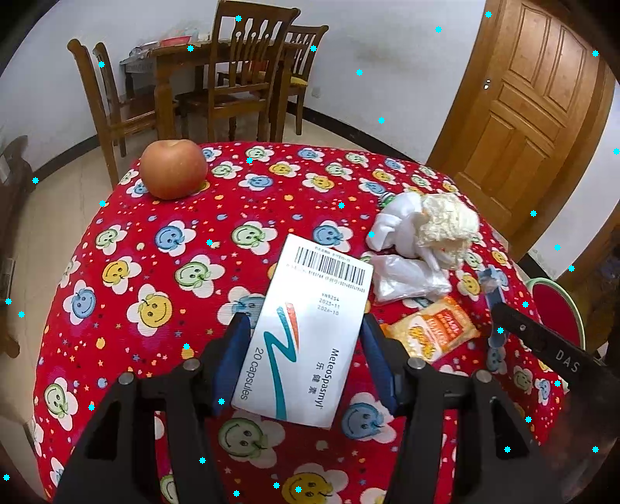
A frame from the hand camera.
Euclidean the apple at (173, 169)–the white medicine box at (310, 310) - 0.194m.
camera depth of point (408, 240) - 0.181m.
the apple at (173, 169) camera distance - 0.196m.
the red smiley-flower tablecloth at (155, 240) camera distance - 0.183m.
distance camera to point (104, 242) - 0.168m.
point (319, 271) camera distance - 0.115m.
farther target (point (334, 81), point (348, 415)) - Point (334, 81).
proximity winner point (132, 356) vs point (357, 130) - Point (132, 356).
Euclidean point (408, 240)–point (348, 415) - 0.138m.
